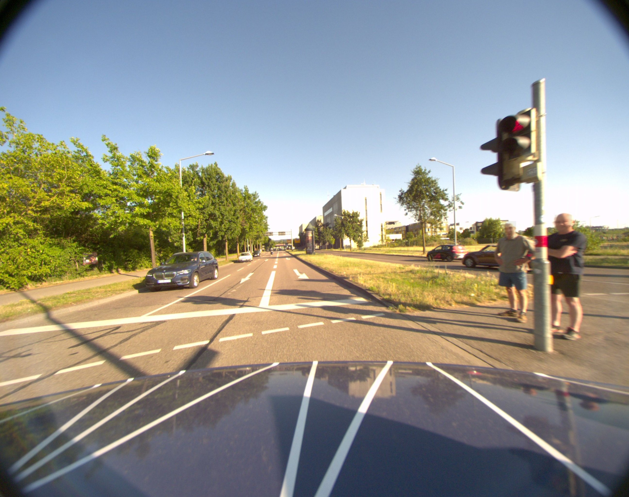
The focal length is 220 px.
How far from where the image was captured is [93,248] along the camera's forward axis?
53.0 ft

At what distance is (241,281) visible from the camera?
12.5m

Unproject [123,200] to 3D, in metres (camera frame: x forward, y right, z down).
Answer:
(13.75, -11.98, -3.13)

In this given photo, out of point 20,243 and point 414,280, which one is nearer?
point 414,280

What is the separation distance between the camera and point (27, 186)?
10.6m

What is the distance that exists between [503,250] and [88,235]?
867 inches

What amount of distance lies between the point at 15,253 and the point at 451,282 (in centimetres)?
1885

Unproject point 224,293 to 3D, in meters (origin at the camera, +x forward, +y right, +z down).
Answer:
(9.18, -3.80, 1.76)

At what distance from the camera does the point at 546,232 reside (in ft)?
9.24

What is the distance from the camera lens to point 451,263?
15.7m

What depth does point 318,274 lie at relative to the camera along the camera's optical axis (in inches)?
492

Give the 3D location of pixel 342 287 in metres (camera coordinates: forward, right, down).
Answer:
(8.10, 0.97, 1.34)

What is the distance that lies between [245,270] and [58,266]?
1080cm

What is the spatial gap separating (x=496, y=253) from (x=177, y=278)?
36.1 feet

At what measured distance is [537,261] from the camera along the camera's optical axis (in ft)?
9.61

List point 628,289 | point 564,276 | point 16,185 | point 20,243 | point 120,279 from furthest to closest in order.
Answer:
point 120,279, point 20,243, point 16,185, point 628,289, point 564,276

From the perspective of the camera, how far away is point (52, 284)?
1256 cm

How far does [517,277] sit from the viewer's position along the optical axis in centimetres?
391

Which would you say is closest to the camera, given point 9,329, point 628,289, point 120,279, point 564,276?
point 564,276

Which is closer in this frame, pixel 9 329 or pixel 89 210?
pixel 9 329

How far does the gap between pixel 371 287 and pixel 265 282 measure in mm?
6444

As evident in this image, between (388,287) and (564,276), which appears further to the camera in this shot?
(388,287)

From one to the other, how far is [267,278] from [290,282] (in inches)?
107
